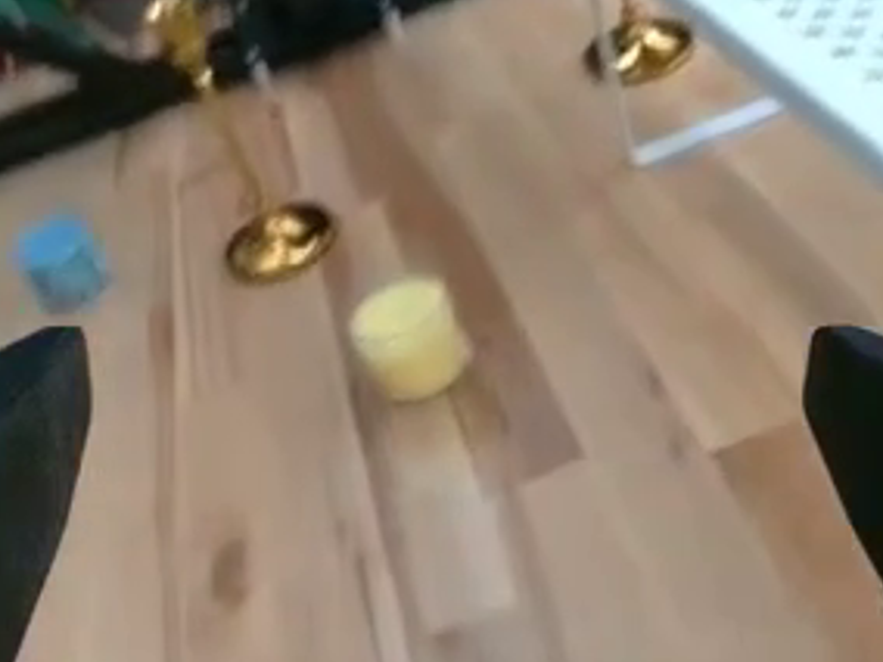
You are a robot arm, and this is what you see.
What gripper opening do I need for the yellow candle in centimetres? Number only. 4
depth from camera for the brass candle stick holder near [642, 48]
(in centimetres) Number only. 63
